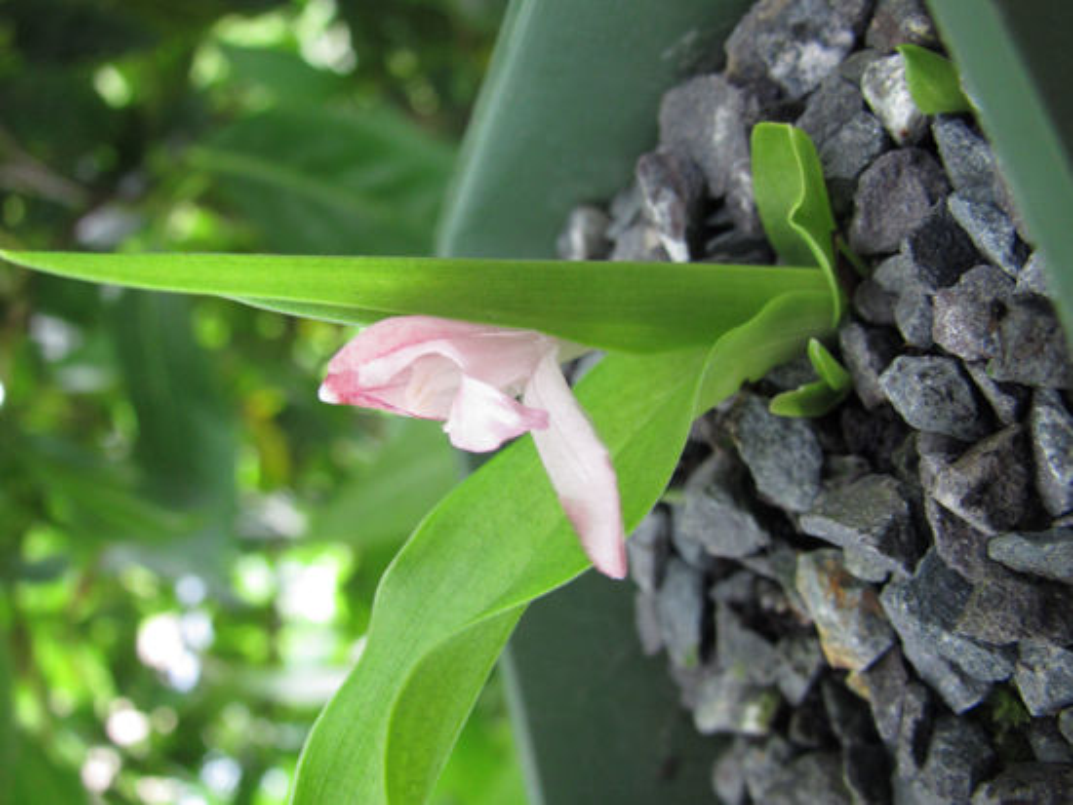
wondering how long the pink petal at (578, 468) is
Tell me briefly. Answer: Somewhere around 0.022 metres.
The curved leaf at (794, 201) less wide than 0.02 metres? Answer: Yes.
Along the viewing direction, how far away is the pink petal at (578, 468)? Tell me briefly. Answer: 0.143 metres.
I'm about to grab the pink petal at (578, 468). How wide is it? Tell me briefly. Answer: Close to 0.006 metres.
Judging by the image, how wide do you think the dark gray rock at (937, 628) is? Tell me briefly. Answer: Looks like 0.010 metres.
